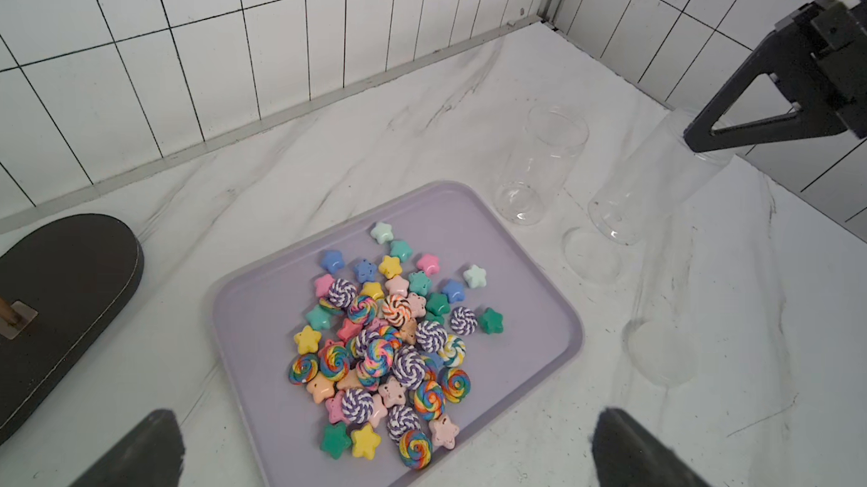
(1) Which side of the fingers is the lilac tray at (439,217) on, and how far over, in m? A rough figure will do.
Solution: 0.07 to the right
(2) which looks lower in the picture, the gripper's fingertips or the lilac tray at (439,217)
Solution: the gripper's fingertips
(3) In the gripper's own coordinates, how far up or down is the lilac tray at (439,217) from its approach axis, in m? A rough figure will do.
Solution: 0.15 down
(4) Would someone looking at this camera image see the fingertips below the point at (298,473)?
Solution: no
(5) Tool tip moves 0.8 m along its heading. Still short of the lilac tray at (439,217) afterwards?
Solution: no
